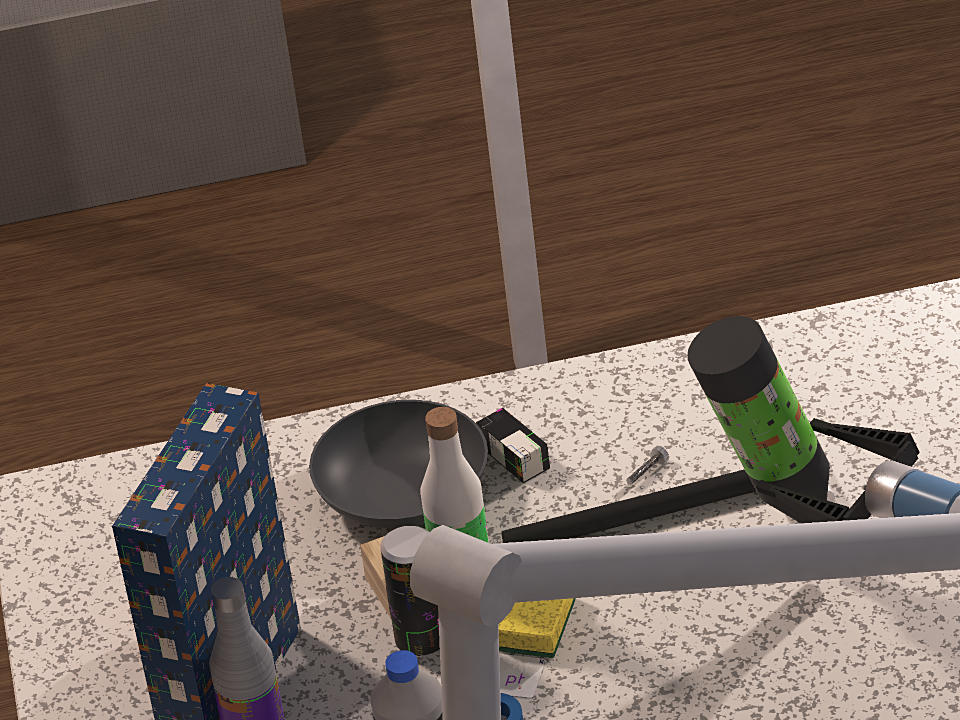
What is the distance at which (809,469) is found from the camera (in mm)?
3461

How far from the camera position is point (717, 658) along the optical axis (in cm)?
351.4

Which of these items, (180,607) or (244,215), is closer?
(180,607)

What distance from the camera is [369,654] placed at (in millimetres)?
3565

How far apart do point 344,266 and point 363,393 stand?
0.31 m

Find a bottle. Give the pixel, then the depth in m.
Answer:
(759, 410), 3.399 m

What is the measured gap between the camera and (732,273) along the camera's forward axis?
17.798 ft

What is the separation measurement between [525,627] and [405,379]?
1.80 metres

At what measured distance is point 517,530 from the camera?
3.65 m

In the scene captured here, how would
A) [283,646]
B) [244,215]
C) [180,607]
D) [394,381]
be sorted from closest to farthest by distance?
[180,607], [283,646], [394,381], [244,215]

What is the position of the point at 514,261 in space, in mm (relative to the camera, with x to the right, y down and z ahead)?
(49, -140, 5140)

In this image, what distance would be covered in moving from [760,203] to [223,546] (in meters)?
2.30

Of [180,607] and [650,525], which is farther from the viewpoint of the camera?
[650,525]

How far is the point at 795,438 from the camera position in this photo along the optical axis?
343.6 cm

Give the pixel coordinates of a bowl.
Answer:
(384, 461)

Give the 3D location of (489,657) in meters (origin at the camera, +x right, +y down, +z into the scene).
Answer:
(0.008, 0.251, 3.043)

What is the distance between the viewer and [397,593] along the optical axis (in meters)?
3.50

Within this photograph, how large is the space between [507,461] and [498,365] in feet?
5.16

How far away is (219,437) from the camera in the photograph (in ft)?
11.02
